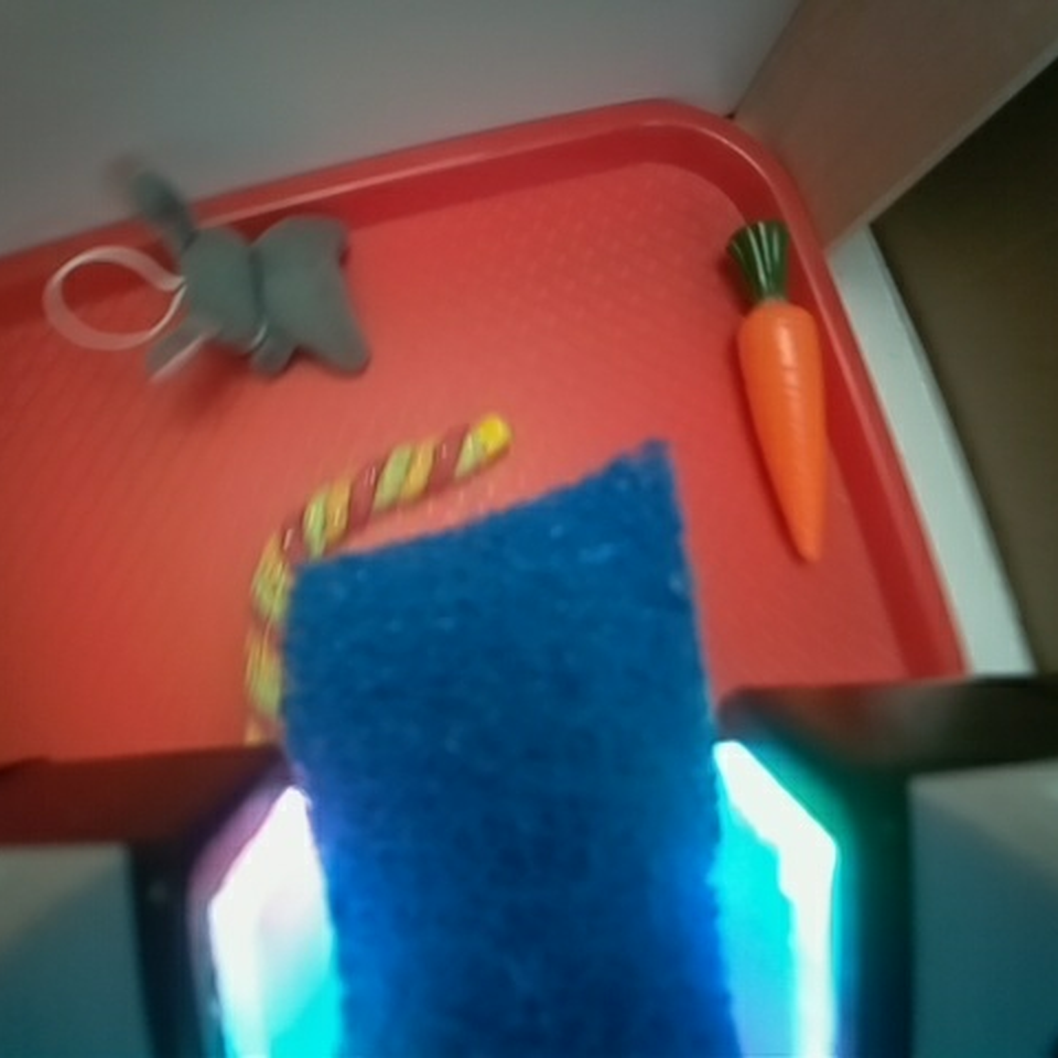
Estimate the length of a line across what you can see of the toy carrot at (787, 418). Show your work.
Physical size ≈ 12.8 cm
Opposite edges: (758, 224), (810, 561)
Size in the image = √((810 - 758)² + (561 - 224)²) = 341 px
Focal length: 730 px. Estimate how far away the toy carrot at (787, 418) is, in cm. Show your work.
Depth = focal length × physical size / size in the image = 730 × 12.8 / 341 = 27.4 cm
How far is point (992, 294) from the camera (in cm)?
25.9
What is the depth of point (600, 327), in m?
0.280
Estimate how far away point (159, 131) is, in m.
0.222
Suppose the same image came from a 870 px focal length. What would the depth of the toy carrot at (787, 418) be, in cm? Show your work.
Depth = focal length × physical size / size in the image = 870 × 12.8 / 341 = 32.7 cm
